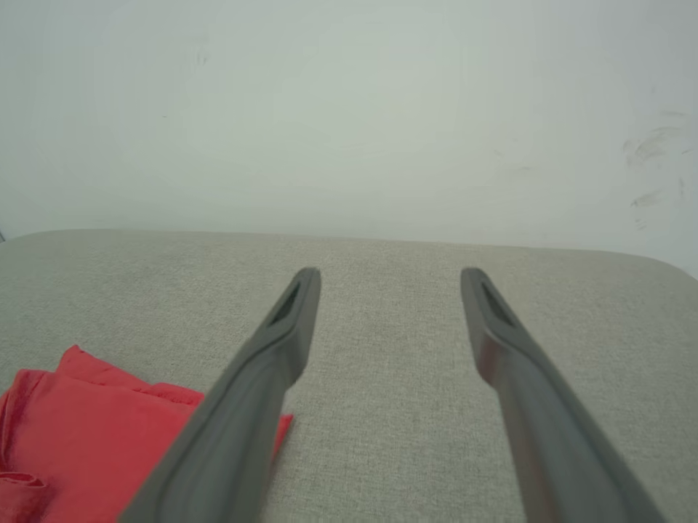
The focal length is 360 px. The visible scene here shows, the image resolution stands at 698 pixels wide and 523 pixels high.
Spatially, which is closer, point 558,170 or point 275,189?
point 558,170

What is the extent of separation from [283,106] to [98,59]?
35.1cm

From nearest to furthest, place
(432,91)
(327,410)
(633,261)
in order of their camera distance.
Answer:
(327,410)
(633,261)
(432,91)

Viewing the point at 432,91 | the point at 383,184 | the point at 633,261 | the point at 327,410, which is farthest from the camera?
the point at 383,184

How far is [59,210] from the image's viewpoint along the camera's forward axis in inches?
34.68

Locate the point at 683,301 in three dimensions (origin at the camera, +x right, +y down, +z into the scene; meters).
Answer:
(0.378, 0.046, 0.356)

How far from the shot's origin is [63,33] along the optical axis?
65.2 cm

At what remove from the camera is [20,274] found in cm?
51.5

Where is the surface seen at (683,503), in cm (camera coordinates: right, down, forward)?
(21.4, 15.7, 19.7)

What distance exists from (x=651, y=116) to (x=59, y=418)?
2.563 ft

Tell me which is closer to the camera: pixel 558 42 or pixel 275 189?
pixel 558 42

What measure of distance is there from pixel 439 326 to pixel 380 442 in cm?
13.1

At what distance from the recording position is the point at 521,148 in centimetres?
55.9

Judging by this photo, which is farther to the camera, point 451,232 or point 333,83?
point 451,232

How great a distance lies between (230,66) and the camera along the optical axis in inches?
23.98

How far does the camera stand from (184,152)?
2.342 feet

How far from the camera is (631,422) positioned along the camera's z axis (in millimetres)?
243

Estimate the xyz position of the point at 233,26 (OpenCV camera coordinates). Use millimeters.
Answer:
(-185, -378, 578)

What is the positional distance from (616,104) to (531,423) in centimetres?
63.2

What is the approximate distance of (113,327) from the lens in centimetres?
38.8

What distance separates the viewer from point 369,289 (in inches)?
16.09

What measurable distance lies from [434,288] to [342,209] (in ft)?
1.12

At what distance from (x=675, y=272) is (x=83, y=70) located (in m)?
1.02
